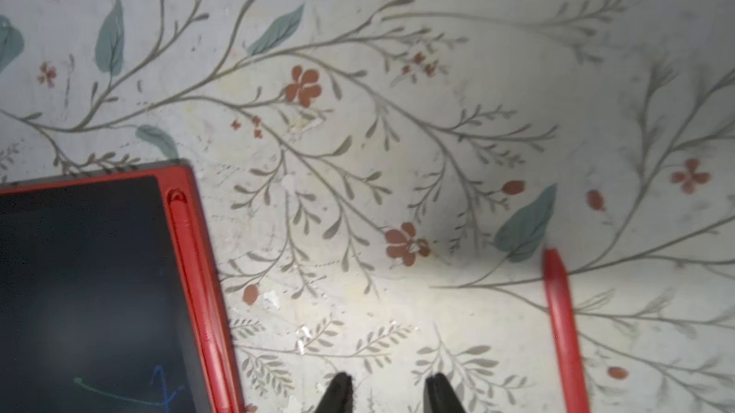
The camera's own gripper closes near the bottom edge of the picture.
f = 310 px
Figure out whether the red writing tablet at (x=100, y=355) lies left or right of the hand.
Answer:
left
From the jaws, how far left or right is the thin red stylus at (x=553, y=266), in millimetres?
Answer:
My estimate is 64 millimetres to the right.
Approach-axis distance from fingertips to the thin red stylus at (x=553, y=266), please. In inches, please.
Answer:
Approx. 1.7 inches.
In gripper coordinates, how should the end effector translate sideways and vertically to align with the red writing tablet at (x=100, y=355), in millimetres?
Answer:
Move the gripper 156 millimetres to the left and 48 millimetres down.
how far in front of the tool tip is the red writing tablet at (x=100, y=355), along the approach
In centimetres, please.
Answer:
5.2 centimetres along the approach axis.
